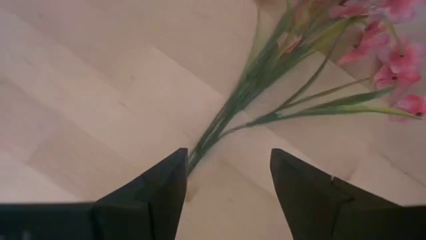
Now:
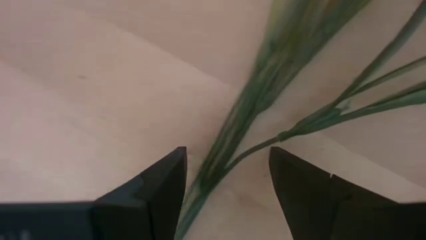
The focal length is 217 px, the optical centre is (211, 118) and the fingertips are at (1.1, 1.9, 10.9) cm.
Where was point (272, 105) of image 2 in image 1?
[244, 107]
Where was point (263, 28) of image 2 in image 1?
[244, 64]
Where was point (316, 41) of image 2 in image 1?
[272, 77]
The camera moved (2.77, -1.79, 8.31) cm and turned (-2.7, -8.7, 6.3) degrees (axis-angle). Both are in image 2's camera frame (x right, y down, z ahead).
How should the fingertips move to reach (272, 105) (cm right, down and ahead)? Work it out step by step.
Same point in image 1: (244, 107)
Lens distortion: small
With the camera's turn undone = (244, 107) rotated by (2.7, 8.7, -6.3) degrees = (277, 91)
Disparity in y = 91 − 105 = -14 px
Pixels from centre = 91 − 118 = -27 px
Depth = (focal length × move down − pixels from centre × move ahead) / disparity = (217 × (-1.79) − (-27) × 8.31) / (-14) = (-388.43 − (-224.37)) / (-14) = -164.06 / (-14) = 11.7 cm
Right of the camera = (x − centre x) × depth / focal length = (272 − 211) × 11.7 / 217 = 3.3 cm
Down from the camera = (y − centre y) × depth / focal length = (105 − 118) × 11.7 / 217 = -0.7 cm
Offset = (right, down, depth) − fingertips = (3.3, -0.7, 11.7) − (1.1, 1.9, 10.9) = (2.2, -2.6, 0.8) cm
Between the fingers? no
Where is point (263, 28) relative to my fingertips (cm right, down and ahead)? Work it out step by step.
Same point in image 1: (244, 64)
Lens distortion: small
With the camera's turn undone = (244, 64) rotated by (2.7, 8.7, -6.3) degrees = (272, 46)
Disparity in y = 46 − 28 = 18 px
Pixels from centre = 46 − 118 = -72 px
Depth = (focal length × move down − pixels from centre × move ahead) / disparity = (217 × (-1.79) − (-72) × 8.31) / 18 = (-388.43 − (-598.32)) / 18 = 209.89 / 18 = 11.7 cm
Right of the camera = (x − centre x) × depth / focal length = (263 − 211) × 11.7 / 217 = 2.8 cm
Down from the camera = (y − centre y) × depth / focal length = (28 − 118) × 11.7 / 217 = -4.9 cm
Offset = (right, down, depth) − fingertips = (2.8, -4.9, 11.7) − (1.1, 1.9, 10.9) = (1.7, -6.8, 0.8) cm
Between the fingers? no
